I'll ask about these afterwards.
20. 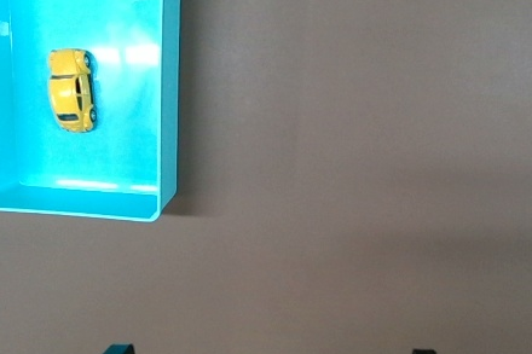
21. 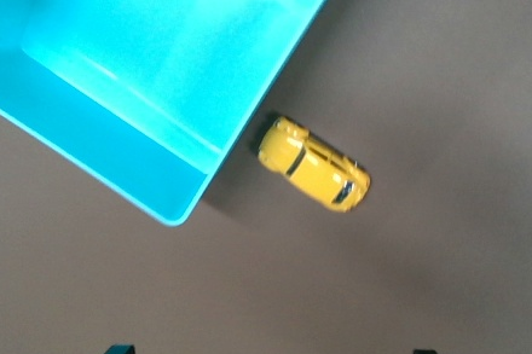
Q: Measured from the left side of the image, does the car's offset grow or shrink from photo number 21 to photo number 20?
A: Shrink.
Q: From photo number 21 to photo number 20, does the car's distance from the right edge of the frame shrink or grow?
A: Grow.
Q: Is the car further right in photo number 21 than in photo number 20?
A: Yes.
